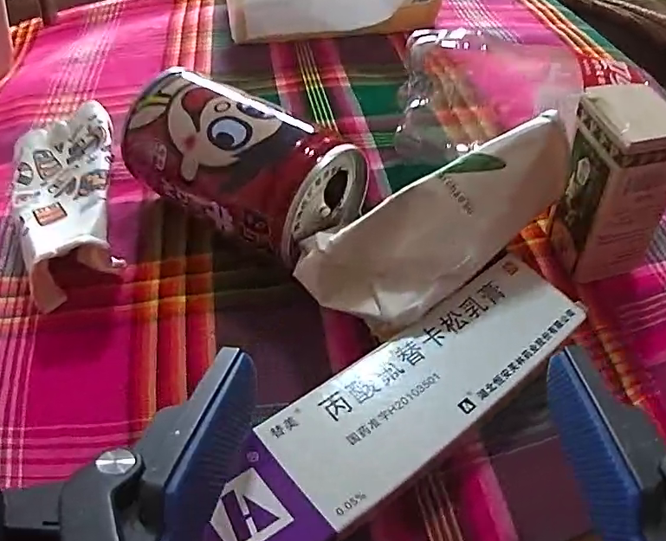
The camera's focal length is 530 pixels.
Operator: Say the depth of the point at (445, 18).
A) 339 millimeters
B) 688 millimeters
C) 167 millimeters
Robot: A
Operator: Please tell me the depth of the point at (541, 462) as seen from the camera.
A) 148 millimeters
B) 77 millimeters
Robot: A
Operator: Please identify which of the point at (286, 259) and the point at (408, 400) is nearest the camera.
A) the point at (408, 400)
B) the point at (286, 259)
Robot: A
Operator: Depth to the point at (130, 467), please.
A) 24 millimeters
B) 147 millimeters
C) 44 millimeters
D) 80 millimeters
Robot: D
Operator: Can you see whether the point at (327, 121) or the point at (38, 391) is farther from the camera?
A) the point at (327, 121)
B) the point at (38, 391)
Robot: A
